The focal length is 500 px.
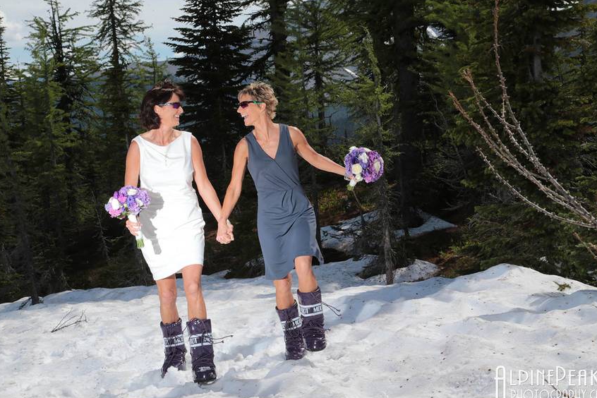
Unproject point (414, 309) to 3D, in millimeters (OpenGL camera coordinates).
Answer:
(1497, -1423, -6407)

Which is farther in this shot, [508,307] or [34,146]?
[34,146]

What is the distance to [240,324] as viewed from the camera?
22.0 ft

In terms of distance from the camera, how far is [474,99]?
10121mm

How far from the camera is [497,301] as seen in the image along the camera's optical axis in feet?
21.4

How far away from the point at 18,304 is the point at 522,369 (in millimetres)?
12613

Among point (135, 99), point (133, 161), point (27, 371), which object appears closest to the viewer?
point (133, 161)

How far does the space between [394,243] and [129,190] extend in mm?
12742

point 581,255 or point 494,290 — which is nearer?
point 494,290

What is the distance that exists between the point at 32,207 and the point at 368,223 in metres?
15.2

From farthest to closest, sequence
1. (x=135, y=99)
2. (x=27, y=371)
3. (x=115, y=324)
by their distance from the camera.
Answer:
(x=135, y=99), (x=115, y=324), (x=27, y=371)

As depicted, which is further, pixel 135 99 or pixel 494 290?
pixel 135 99

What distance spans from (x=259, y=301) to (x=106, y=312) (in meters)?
2.49

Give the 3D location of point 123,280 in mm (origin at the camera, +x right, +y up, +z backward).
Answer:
(-8313, -3863, -23875)

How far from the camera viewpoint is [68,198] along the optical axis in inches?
1231

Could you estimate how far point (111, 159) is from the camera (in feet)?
91.4

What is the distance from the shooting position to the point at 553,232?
32.0 ft

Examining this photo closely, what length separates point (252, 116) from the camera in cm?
529

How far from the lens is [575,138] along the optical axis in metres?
9.80

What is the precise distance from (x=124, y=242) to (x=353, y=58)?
2123 centimetres

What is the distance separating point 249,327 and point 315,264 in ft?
49.9

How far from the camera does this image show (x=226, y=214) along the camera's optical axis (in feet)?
17.0

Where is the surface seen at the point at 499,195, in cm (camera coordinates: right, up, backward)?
(580, 11, -1420)
